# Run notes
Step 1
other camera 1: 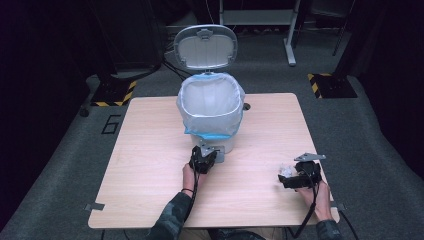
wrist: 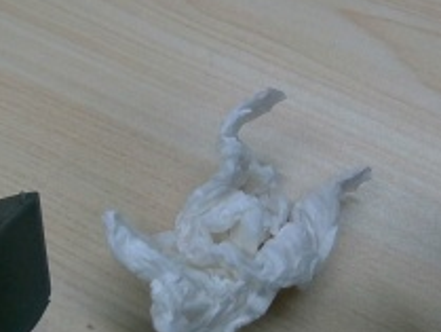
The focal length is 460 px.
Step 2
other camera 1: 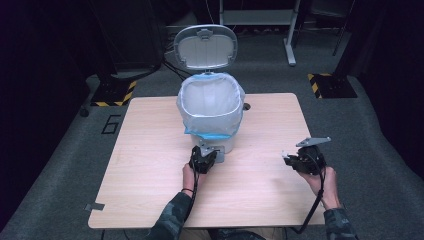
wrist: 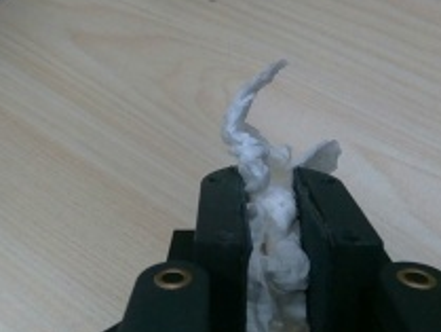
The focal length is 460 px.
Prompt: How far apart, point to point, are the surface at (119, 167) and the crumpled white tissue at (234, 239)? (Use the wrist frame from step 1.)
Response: Approximately 1.8 inches.

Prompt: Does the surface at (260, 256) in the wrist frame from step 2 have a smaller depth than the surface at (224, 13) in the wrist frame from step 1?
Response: Yep.

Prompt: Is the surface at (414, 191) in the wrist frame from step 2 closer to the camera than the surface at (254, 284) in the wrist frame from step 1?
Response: Nope.

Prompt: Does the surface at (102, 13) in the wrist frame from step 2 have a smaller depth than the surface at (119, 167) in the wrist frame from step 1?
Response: Nope.

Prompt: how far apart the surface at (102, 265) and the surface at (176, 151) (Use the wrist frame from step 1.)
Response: Approximately 1.5 inches.

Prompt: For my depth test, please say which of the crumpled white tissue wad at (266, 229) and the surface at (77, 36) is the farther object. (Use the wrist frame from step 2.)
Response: The surface at (77, 36).

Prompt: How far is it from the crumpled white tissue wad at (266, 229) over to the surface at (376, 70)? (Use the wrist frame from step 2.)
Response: Approximately 6.1 inches.

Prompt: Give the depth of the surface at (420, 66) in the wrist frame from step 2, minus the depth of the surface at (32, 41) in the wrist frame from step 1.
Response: 2.6 inches.

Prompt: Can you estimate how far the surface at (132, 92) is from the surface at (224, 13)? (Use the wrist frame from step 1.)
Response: Approximately 1.7 inches.

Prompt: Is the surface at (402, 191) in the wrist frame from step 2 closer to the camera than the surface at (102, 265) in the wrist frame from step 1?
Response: Nope.

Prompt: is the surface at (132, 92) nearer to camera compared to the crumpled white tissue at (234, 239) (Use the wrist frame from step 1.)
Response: Nope.

